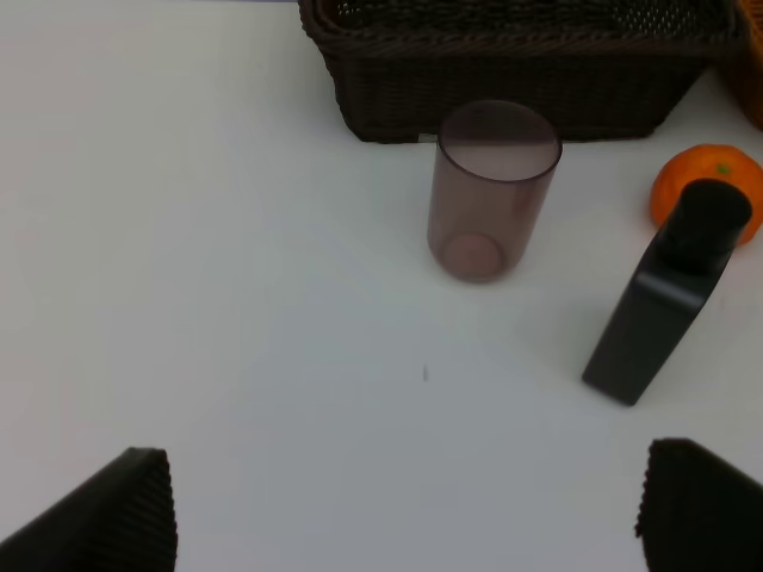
**is the cup thinner than 200mm across
Yes or no?**
Yes.

**Let me know the length of the cup.**
113mm.

**Now determine: the dark basket or the pump bottle, which is farther from the camera?**
The dark basket.

**Need depth of the cup from the camera.**
385mm.

